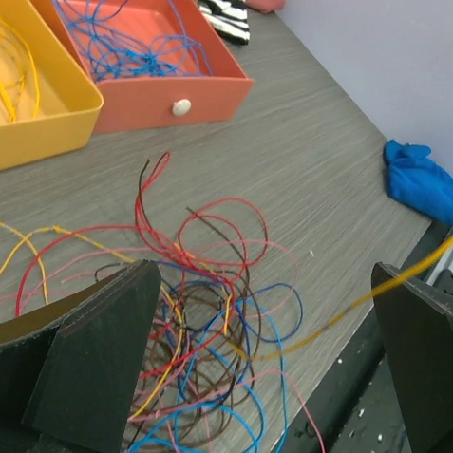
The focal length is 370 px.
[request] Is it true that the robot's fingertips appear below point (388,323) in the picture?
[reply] No.
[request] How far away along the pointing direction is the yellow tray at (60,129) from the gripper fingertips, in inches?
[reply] Roughly 6.7 in ahead of the tips.
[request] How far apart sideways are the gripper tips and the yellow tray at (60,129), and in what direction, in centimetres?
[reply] Roughly 16.6 cm to the left for the yellow tray at (60,129).
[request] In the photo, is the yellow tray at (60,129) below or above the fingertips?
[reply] In the photo, the yellow tray at (60,129) is above the fingertips.
